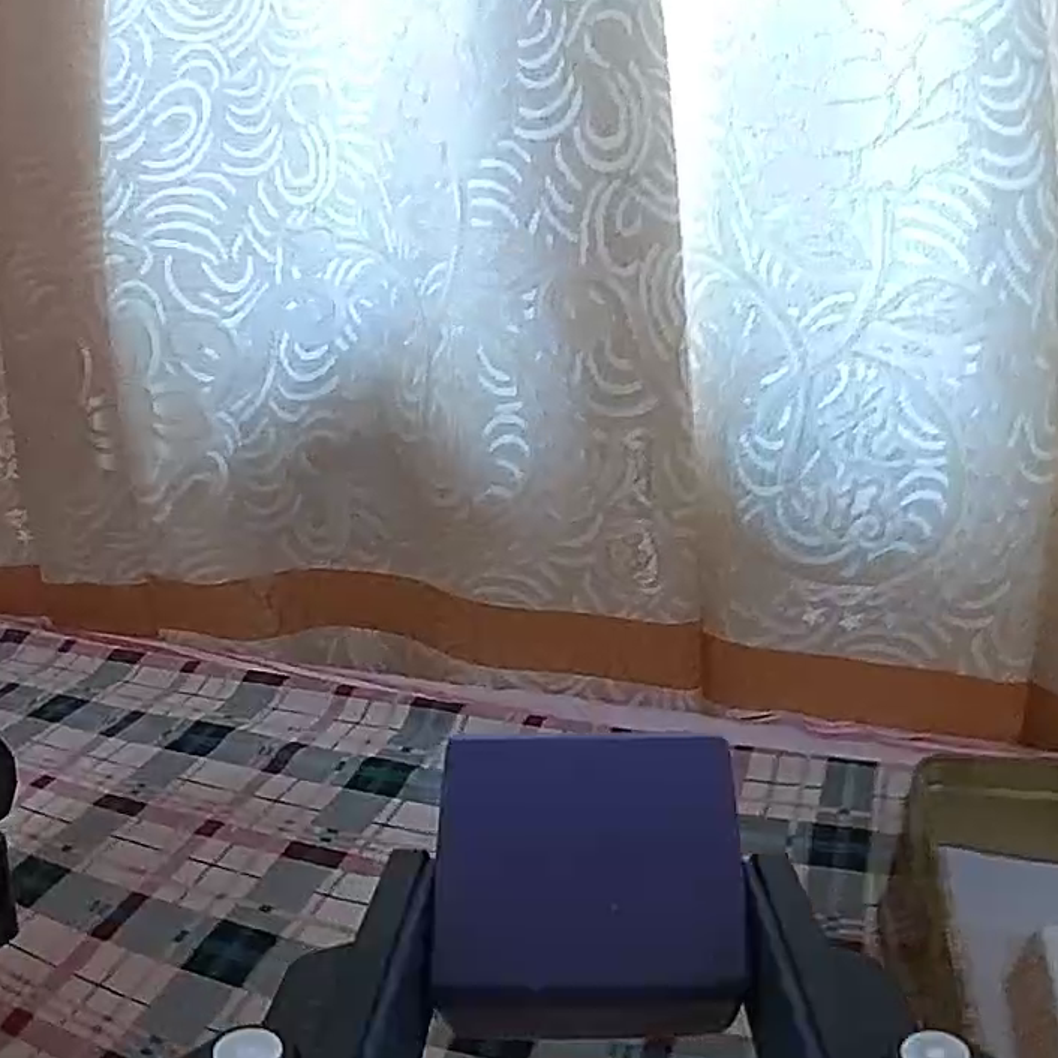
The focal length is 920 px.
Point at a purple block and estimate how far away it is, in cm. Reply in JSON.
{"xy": [592, 887], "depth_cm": 10.9}
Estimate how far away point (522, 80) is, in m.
0.298
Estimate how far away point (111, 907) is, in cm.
25.3
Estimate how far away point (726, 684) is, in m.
0.397
